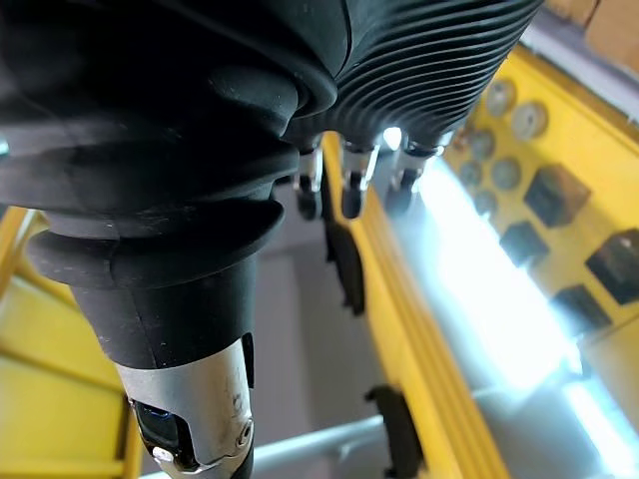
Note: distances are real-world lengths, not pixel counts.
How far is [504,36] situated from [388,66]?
0.031m

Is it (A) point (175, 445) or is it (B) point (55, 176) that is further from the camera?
(A) point (175, 445)

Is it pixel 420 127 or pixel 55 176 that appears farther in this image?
pixel 420 127

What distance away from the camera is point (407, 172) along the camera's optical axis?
0.538 feet

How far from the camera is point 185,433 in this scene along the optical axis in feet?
0.276

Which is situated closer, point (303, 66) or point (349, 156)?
point (303, 66)

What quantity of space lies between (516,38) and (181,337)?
123 millimetres

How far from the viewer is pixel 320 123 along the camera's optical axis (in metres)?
0.118

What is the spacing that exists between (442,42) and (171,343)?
0.108 m

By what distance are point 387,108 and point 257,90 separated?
0.226 feet

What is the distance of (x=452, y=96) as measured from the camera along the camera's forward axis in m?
0.104

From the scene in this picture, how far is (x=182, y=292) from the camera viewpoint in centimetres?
6.8

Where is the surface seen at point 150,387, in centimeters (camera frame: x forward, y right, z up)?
(7.7, -4.1, -3.5)

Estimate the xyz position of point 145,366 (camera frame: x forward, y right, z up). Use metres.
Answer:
(0.074, -0.041, -0.029)

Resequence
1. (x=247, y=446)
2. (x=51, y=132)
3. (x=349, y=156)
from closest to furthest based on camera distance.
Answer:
(x=51, y=132) < (x=247, y=446) < (x=349, y=156)

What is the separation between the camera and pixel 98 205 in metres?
0.049

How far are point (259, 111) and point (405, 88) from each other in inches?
2.53

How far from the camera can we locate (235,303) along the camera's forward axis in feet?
0.255

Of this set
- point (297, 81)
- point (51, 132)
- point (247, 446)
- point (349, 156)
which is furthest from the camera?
point (349, 156)

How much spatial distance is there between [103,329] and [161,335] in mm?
13

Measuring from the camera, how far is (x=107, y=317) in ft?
0.220

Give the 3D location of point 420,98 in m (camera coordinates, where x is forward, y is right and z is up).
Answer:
(0.105, 0.038, 0.053)

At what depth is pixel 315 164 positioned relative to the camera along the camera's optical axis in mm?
161
